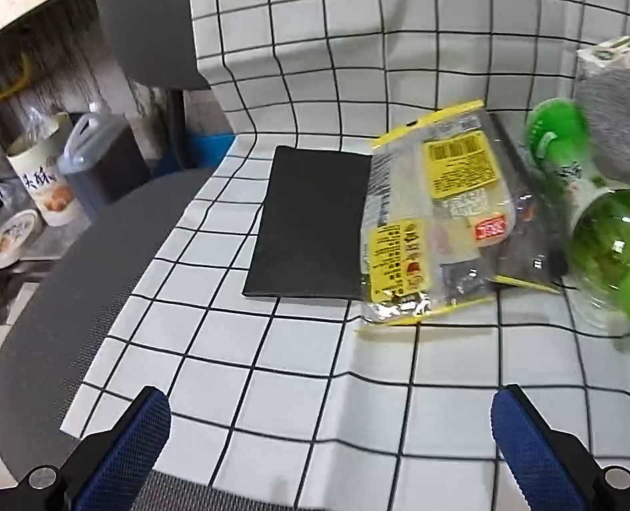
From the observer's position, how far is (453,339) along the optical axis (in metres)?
0.21

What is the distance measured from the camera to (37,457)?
0.20 meters

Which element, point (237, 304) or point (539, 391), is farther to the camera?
point (237, 304)

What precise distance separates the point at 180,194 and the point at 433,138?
0.23 meters

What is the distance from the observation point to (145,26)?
33.3 cm

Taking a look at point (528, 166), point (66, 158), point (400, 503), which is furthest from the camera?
point (66, 158)

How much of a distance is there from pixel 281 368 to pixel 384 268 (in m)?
0.08

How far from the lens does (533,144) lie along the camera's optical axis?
28.5cm

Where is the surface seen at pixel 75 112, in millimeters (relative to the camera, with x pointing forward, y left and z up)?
(1011, 706, 427)

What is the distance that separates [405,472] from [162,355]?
164 mm

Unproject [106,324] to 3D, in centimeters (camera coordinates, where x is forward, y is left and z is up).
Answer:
(26.8, 15.2, -4.8)

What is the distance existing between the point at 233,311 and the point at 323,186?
12.1 centimetres

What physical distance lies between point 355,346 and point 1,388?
27.1 cm

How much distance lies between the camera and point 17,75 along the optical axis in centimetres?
90.6

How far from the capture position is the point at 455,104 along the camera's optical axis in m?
0.34

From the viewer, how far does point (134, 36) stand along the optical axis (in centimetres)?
34.1

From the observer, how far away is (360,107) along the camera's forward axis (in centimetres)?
37.6

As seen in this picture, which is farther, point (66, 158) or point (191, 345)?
point (66, 158)

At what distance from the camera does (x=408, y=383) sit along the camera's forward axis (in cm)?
20.2

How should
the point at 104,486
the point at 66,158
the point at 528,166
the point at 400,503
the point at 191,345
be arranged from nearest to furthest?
the point at 104,486
the point at 400,503
the point at 191,345
the point at 528,166
the point at 66,158

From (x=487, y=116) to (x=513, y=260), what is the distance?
0.15 meters

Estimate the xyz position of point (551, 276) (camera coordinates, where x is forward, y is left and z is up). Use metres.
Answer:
(0.207, -0.134, -0.010)

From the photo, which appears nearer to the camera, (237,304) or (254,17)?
(237,304)
